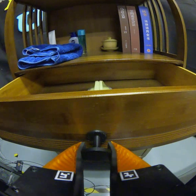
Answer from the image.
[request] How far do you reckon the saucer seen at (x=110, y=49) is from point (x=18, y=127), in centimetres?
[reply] About 48.2 cm.
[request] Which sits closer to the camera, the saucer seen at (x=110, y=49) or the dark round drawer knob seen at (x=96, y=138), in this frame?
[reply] The dark round drawer knob is nearer.
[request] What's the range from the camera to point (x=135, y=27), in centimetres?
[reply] Its depth is about 33.7 cm.
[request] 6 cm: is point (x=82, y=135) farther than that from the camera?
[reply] yes
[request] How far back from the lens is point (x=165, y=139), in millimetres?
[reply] I'd say 131 mm.
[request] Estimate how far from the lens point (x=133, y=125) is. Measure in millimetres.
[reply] It's 126 mm away.
